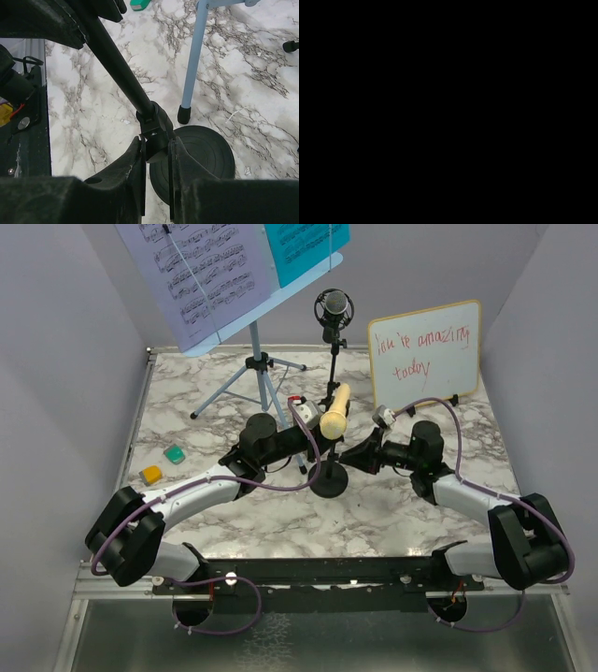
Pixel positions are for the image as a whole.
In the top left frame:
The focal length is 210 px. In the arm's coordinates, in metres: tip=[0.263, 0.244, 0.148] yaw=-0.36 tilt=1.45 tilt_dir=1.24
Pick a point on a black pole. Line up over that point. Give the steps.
Black pole: pixel (117, 61)
Going straight down, the gripper lands at: (160, 141)
Gap right in the image ≈ -0.003 m
Gap up in the image ≈ 0.018 m
Image right, in the arm's axes = (cos(yaw), sin(yaw)) = (cos(-0.36), sin(-0.36)) = (0.936, -0.352)
Image up, in the arm's axes = (-sin(yaw), cos(yaw)) = (0.352, 0.936)
Move = gap right × image right + gap up × image up = -0.003 × (0.936, -0.352) + 0.018 × (0.352, 0.936) = (0.004, 0.018) m
New position = tip + move = (0.263, 0.244) + (0.004, 0.018) = (0.267, 0.262) m
Distance to move = √(0.004² + 0.018²) = 0.018 m
Lined up already (within 0.02 m)? 0.018 < 0.02, so yes
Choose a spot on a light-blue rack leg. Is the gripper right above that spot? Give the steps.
Light-blue rack leg: pixel (193, 56)
Going straight down, the gripper lands at: (160, 141)
Gap right in the image ≈ 0.024 m
Gap up in the image ≈ 0.140 m
Image right, in the arm's axes = (cos(yaw), sin(yaw)) = (cos(-0.36), sin(-0.36)) = (0.936, -0.352)
Image up, in the arm's axes = (-sin(yaw), cos(yaw)) = (0.352, 0.936)
Move = gap right × image right + gap up × image up = 0.024 × (0.936, -0.352) + 0.140 × (0.352, 0.936) = (0.072, 0.123) m
New position = tip + move = (0.263, 0.244) + (0.072, 0.123) = (0.335, 0.367) m
Distance to move = √(0.072² + 0.123²) = 0.143 m
Lined up (within 0.02 m)? 0.143 ≥ 0.02, so no
